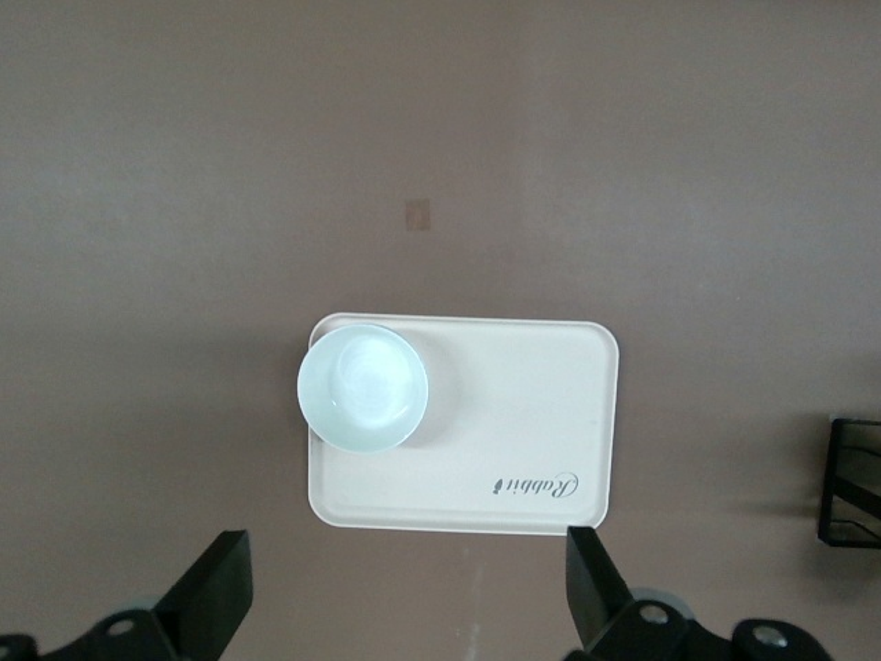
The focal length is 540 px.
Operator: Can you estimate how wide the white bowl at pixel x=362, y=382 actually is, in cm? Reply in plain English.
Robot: Width-wise, the white bowl at pixel x=362, y=382 comes in at 11.8 cm.
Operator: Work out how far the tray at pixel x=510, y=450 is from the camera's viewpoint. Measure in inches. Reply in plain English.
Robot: Measured from the camera, the tray at pixel x=510, y=450 is 21.5 in away.
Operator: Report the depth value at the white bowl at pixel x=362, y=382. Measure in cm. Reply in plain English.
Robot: Looking through the camera, the white bowl at pixel x=362, y=382 is about 52.7 cm away.
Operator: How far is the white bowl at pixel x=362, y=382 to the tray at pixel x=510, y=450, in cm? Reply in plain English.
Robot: The actual distance between the white bowl at pixel x=362, y=382 and the tray at pixel x=510, y=450 is close to 16.5 cm.
